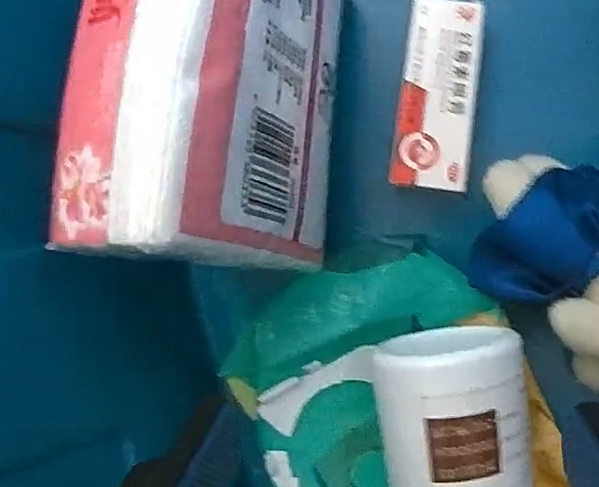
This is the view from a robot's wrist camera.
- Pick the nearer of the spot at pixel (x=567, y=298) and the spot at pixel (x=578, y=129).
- the spot at pixel (x=567, y=298)
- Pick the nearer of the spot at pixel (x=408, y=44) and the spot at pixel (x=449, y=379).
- the spot at pixel (x=449, y=379)
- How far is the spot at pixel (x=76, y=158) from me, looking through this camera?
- 12.8 cm
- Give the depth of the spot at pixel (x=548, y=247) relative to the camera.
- 13.3 cm
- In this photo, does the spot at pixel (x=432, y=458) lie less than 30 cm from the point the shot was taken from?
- yes
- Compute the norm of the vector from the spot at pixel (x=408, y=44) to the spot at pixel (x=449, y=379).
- 11.7 cm
